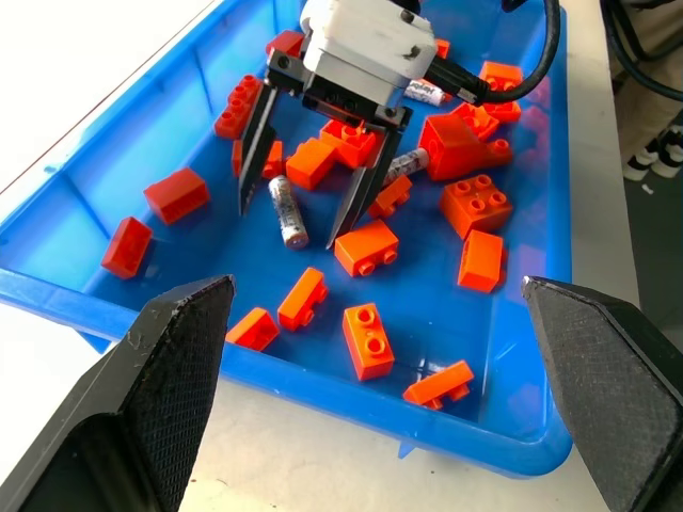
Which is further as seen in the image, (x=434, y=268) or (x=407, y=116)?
(x=434, y=268)

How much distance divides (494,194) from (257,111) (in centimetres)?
13.7

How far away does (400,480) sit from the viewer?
0.17m

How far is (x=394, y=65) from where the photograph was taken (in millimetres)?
160

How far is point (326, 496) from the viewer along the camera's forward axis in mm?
168

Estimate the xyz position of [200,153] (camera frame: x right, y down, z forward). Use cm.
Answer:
(-8.8, -6.6, 26.3)

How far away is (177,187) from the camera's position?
0.750ft

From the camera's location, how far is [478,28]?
1.106ft

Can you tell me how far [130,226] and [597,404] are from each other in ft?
0.69

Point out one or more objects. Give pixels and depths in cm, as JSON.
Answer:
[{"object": "orange bricks", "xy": [365, 246], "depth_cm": 21.8}]

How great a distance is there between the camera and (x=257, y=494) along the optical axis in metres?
0.17

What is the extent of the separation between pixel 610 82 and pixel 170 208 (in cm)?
38.5

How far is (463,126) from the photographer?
261 millimetres

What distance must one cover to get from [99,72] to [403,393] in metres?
0.30

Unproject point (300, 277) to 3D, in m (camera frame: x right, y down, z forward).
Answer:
(-0.020, 0.009, 0.205)

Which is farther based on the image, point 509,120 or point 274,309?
point 509,120

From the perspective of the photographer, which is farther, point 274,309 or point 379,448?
point 274,309

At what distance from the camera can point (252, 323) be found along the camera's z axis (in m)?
0.19
